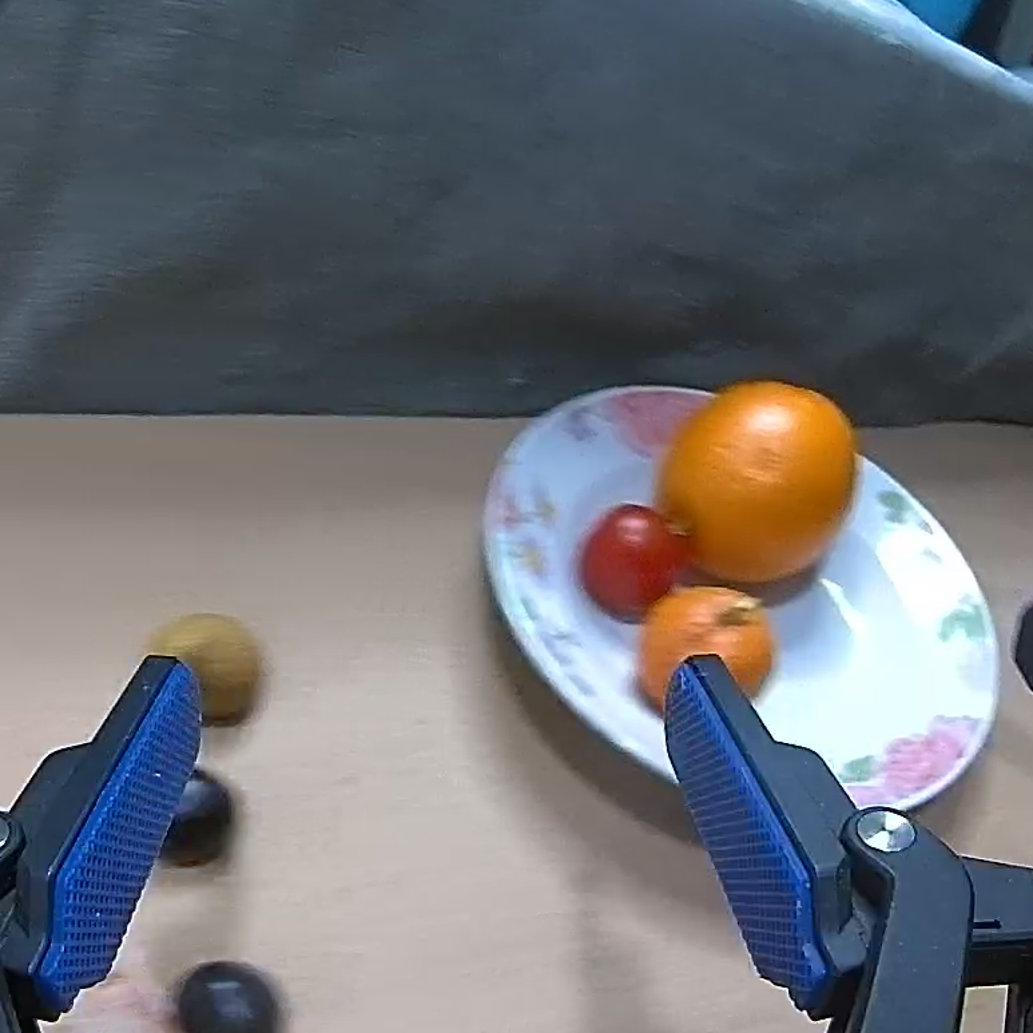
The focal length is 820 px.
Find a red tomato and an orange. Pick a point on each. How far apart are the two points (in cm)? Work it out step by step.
Red tomato: pixel (631, 556), depth ≈ 24.0 cm
Orange: pixel (757, 477), depth ≈ 23.6 cm
Gap across the image ≈ 4.5 cm
Depth gap = 24.0 - 23.6 = 0.4 cm
Straight-line distance = √(gap across the image² + depth gap²) = √(4.5² + 0.4²) = 4.5 cm
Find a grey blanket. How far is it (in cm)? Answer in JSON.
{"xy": [304, 134], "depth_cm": 23.1}
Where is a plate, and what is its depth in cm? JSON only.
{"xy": [883, 676], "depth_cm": 23.8}
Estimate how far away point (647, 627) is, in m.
0.225
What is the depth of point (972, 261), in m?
0.313
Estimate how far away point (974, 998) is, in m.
0.156
